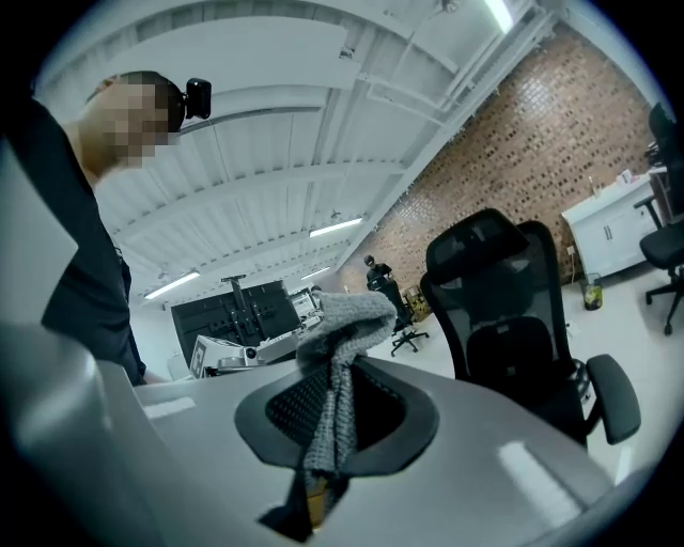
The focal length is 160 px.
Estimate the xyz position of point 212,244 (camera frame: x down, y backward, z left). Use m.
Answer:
(-0.506, -2.289, 2.231)

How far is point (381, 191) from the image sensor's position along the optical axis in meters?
3.299

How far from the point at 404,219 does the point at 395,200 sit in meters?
0.436

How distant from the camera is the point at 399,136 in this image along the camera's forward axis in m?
1.947

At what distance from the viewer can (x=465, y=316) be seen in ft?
1.677

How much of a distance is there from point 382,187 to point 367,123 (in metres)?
1.701

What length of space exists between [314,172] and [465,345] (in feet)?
7.660

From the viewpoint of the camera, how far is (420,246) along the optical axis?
9.690 ft

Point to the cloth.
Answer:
(339, 342)

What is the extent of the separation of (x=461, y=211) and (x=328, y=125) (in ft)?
7.084

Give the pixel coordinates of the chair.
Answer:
(513, 319)

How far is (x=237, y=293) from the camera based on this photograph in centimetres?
136.5

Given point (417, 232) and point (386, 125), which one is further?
point (417, 232)

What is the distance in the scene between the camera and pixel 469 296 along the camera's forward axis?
1.632ft

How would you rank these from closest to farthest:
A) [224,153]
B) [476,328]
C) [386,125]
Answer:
[476,328], [224,153], [386,125]

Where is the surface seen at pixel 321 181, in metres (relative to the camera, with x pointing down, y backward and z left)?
(-1.420, -2.266, 0.341)

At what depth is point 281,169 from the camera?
5.783 ft

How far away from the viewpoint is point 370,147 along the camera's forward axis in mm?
2024

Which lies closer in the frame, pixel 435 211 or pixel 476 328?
pixel 476 328
